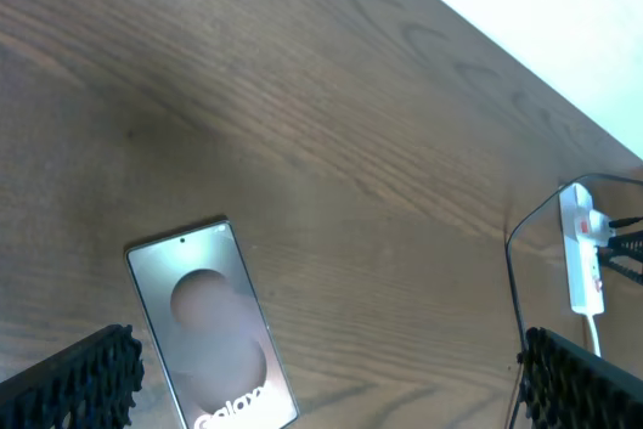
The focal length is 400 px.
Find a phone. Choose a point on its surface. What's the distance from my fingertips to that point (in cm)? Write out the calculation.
Where the fingertips would meet: pixel (335, 350), depth ~ 9.5 cm
Phone: pixel (230, 387), depth ~ 28.1 cm
Forward = object depth - fingertip depth = 28.1 - 9.5 = 18.6 cm
Right of the fingertips ~ -7.8 cm
Down from the fingertips ~ 9.2 cm
Total distance = sqrt(forward**2 + right**2 + down**2) = sqrt(18.6**2 + (-7.8)**2 + 9.2**2) = 22.2 cm
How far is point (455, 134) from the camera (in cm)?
52.2
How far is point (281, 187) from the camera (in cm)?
35.2
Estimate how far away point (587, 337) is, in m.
0.590
